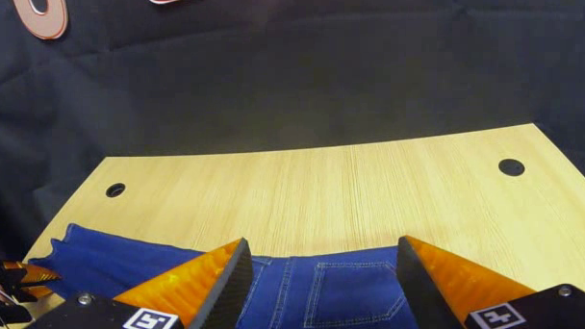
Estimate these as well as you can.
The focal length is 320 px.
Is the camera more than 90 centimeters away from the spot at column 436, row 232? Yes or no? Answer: No
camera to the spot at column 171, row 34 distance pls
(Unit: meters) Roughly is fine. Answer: 0.47
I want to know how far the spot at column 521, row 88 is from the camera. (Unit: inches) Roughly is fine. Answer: 18
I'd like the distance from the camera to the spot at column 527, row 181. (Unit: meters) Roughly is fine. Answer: 0.44
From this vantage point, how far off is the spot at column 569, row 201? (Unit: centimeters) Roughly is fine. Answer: 37
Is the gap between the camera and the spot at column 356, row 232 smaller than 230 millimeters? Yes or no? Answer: No
